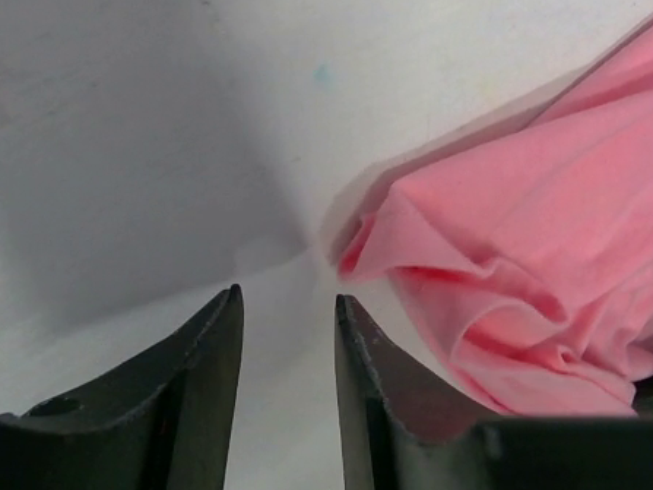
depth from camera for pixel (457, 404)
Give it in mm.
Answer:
80 millimetres
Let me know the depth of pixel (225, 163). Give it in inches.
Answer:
5.6 inches
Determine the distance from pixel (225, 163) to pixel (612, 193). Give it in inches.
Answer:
5.8 inches
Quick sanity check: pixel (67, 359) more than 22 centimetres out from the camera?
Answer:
no
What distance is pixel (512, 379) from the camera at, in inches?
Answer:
8.3 inches
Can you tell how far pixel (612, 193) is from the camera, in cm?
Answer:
21.1 centimetres
